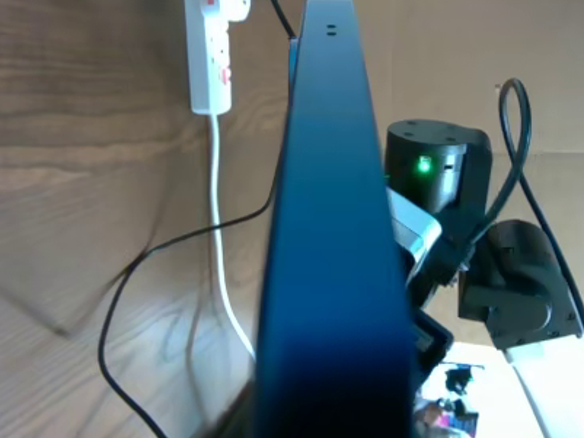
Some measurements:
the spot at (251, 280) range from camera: 29.2 in.
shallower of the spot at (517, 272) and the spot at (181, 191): The spot at (517, 272).
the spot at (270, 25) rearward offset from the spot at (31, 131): 16.6 in.
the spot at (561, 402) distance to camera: 13.0 in.
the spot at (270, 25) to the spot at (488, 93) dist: 17.0 in.
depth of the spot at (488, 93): 34.4 in.
